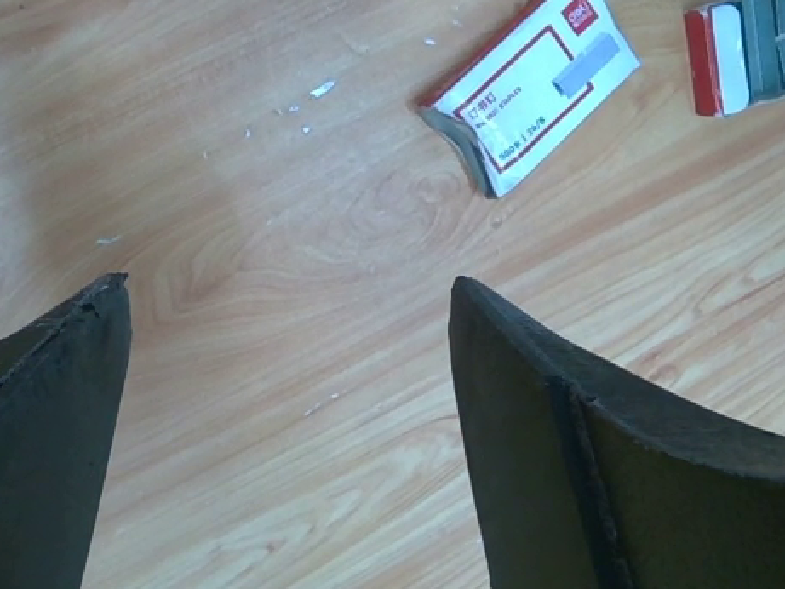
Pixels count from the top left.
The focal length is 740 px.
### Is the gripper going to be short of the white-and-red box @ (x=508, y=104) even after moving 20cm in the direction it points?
Nope.

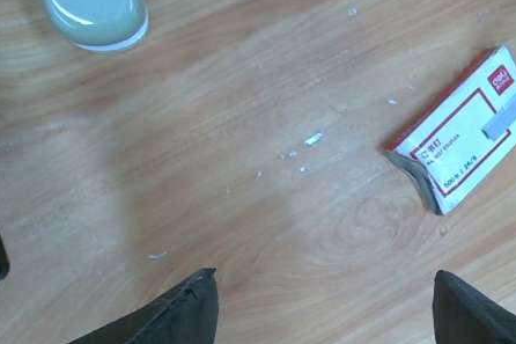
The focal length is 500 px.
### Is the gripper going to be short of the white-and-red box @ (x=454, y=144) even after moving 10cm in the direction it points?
Nope.

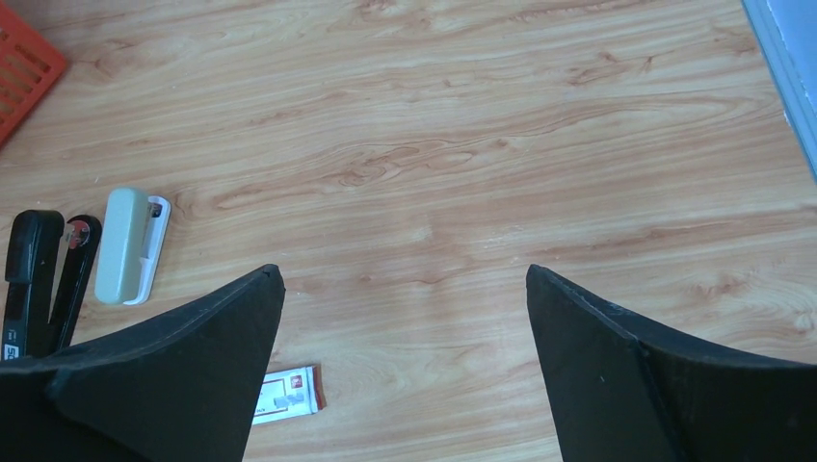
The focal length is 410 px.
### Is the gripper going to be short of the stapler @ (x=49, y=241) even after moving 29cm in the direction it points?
Nope.

